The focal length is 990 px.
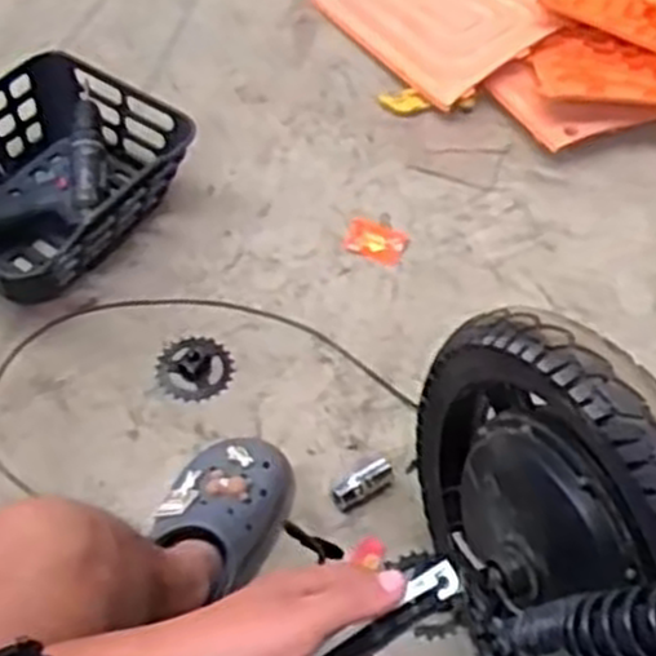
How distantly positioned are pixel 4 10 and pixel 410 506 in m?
0.98

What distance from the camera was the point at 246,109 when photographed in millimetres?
1430

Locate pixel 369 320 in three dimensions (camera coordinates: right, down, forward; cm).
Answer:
(5.0, -0.9, 119.0)

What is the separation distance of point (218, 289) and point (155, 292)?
7.7 cm

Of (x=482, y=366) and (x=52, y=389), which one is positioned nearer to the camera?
(x=482, y=366)

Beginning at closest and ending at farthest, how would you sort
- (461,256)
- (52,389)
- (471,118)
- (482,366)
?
(482,366), (52,389), (461,256), (471,118)

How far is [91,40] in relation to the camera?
1.44 meters

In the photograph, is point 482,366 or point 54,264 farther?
point 54,264

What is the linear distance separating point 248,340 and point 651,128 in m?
0.67

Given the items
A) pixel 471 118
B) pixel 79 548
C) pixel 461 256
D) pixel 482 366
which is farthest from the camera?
pixel 471 118

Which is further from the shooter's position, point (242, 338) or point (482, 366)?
point (242, 338)

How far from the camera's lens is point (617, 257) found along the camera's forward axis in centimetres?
128.6

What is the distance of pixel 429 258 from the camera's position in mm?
1257

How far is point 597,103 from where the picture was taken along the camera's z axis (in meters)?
1.33

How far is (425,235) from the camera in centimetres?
127.7

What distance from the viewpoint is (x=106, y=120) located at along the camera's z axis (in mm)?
1277

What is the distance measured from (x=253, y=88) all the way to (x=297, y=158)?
6.71 inches

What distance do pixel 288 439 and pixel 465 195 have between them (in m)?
0.44

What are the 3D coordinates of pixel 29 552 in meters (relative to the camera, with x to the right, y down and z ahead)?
(-0.157, 0.118, 0.520)

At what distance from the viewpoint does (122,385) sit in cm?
111.0

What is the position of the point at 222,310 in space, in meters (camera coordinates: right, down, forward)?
(-0.126, -0.021, 1.188)

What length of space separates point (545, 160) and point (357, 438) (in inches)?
20.55

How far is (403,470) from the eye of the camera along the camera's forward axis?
1080 mm
